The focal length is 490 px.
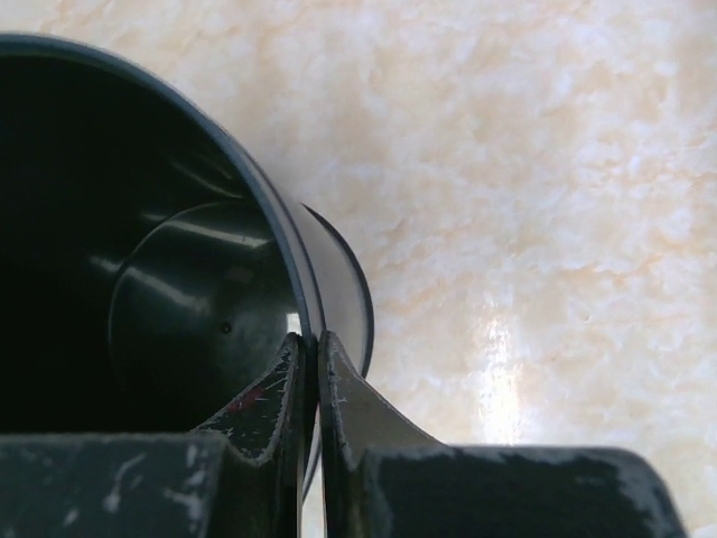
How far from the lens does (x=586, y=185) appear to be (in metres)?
0.392

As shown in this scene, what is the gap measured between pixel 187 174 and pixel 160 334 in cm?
9.8

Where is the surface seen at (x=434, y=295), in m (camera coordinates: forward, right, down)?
(0.394, 0.060, 0.021)

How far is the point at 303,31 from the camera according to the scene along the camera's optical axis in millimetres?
416

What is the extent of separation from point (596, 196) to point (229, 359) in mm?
305

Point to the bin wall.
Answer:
[283,241]

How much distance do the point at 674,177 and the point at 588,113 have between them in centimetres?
8.2

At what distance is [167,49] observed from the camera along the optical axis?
1.387 ft

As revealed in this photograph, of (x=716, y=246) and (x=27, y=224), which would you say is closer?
(x=27, y=224)

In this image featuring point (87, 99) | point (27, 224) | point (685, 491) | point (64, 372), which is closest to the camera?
point (87, 99)

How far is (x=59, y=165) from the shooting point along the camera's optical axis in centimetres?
22.3

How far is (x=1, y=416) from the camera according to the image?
234 mm

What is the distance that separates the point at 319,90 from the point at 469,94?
125mm

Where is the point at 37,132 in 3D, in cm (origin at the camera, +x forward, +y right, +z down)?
(20.3, -14.2, -6.0)

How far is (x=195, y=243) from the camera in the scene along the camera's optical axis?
29.3cm

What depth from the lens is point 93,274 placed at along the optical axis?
274 mm

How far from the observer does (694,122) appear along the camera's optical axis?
0.390m

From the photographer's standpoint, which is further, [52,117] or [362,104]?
[362,104]
